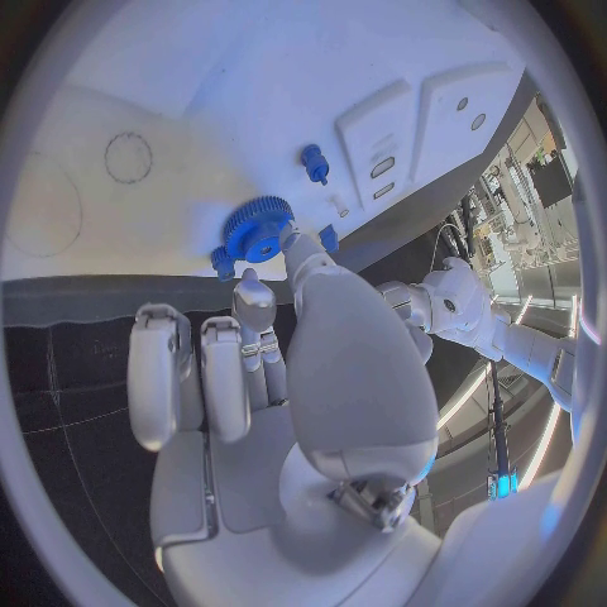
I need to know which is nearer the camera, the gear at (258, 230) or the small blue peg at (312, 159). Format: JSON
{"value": "small blue peg"}
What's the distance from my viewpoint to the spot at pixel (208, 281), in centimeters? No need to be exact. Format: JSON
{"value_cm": 20}
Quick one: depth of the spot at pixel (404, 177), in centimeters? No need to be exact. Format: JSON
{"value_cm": 14}
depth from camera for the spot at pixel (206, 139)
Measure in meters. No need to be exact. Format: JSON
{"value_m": 0.06}
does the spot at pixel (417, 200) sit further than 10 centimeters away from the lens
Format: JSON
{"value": true}
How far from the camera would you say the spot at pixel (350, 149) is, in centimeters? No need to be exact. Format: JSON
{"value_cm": 9}
